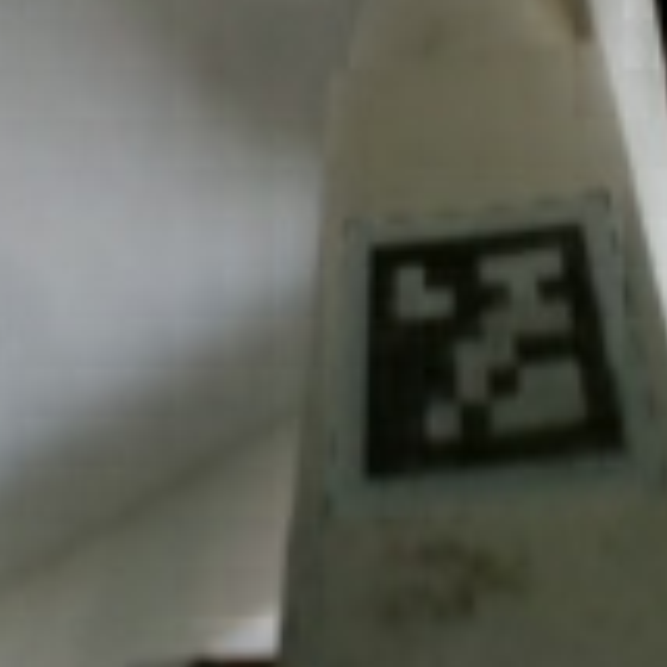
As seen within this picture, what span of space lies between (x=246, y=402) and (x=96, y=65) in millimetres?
33

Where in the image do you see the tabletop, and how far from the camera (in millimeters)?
(40,84), 139 millimeters

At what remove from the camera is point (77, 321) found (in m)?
0.145

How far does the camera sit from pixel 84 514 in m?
0.150

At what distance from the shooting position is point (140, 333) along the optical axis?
0.480 feet

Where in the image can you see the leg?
(489, 395)

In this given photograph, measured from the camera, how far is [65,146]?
0.142m

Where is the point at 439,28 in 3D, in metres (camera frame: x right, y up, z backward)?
(0.012, 0.020, -0.110)

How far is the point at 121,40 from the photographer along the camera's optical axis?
0.138 metres

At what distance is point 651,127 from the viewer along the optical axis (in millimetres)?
100

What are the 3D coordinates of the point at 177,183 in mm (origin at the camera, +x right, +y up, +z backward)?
(-22, 12, -143)

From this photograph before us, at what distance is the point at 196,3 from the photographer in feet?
0.442

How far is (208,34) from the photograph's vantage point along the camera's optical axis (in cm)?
13.6

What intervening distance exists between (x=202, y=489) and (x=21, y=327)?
0.093ft

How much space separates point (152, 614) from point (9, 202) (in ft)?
0.121
